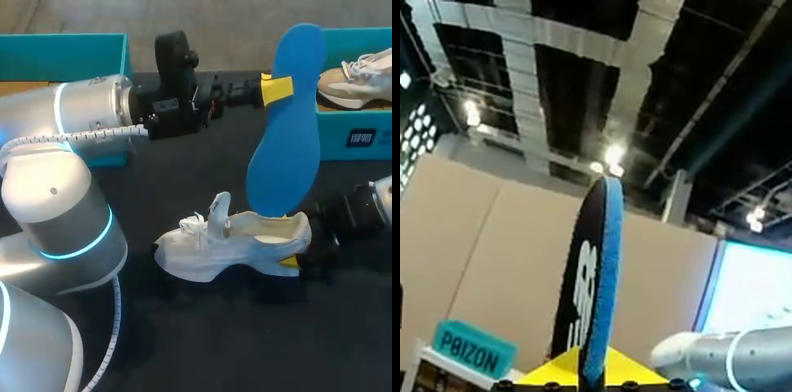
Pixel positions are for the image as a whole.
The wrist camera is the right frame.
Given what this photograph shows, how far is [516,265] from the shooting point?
2121 millimetres

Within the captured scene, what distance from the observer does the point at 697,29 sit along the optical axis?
4271 mm

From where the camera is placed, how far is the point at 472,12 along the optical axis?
193.20 inches

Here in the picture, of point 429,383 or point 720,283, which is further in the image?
point 720,283

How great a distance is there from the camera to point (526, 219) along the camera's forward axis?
7.411 ft

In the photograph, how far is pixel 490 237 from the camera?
220.6cm

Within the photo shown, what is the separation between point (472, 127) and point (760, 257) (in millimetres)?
7659

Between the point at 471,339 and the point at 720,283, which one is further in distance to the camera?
the point at 720,283

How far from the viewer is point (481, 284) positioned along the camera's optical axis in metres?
2.066

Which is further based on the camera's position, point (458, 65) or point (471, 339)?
point (458, 65)

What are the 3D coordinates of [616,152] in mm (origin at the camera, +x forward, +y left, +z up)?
(7169, -425, 938)

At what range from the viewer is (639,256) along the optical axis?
82.14 inches

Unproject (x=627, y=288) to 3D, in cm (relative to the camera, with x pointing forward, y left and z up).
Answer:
(201.9, -19.2, -56.3)

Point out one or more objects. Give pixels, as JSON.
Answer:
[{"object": "insole", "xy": [592, 275]}]

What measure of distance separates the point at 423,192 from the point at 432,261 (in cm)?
55.7

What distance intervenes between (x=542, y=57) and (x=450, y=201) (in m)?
4.276

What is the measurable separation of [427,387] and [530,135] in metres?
6.676

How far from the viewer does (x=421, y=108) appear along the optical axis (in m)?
7.129
